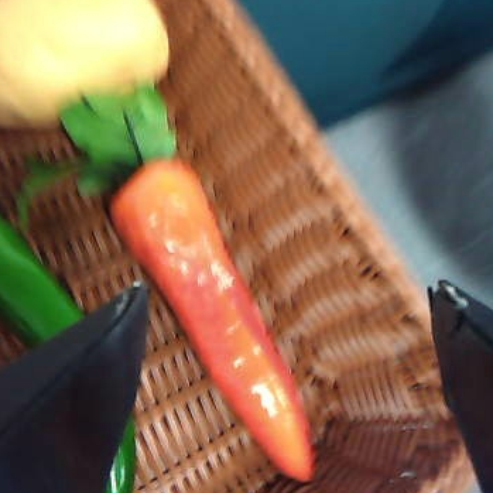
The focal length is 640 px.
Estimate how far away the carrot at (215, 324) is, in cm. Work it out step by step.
Actual size ≈ 13.8 cm
Edge pixels: (141, 168), (287, 475)
Apparent size = √((287 − 141)² + (475 − 168)²) = 340 px
Distance = focal length × actual size / apparent size = 640 × 13.8 / 340 = 26.0 cm
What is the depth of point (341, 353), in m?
0.282
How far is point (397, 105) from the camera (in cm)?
38.3
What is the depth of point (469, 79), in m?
0.411
